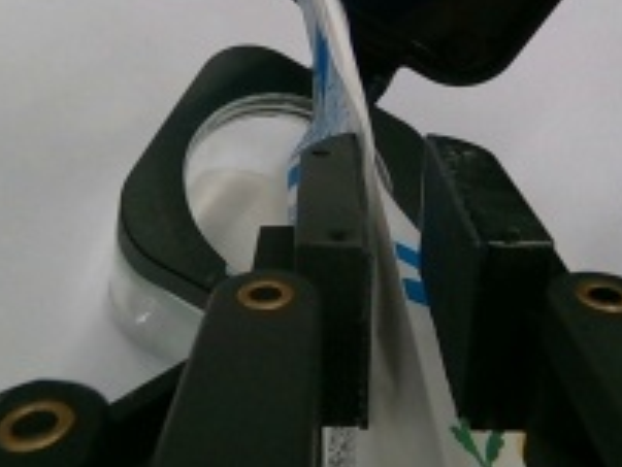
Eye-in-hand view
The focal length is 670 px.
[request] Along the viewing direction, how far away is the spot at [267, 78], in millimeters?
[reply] It's roughly 186 millimeters from the lens.
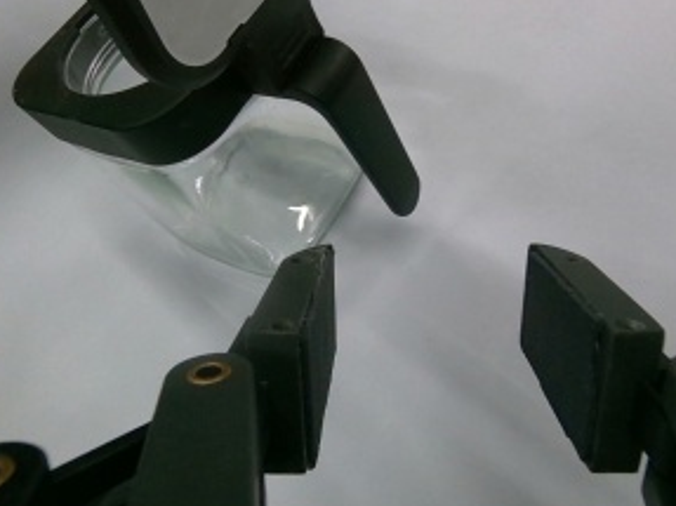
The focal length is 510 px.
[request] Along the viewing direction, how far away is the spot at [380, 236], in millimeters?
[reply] It's roughly 187 millimeters from the lens.
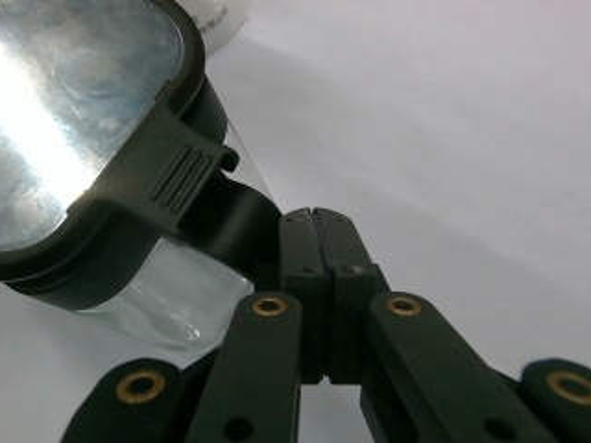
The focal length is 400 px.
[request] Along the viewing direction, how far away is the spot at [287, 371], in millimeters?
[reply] It's roughly 55 millimeters from the lens.
